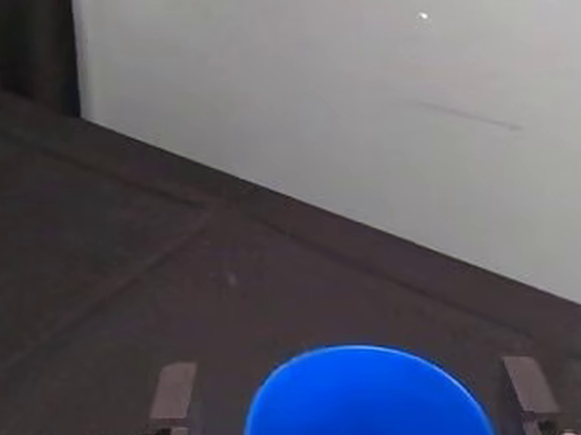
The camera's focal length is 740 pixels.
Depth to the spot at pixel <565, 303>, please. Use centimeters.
About 40.2 centimeters.

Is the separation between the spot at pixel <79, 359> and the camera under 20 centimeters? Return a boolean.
False

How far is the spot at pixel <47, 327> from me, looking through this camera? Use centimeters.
About 37.1 centimeters.

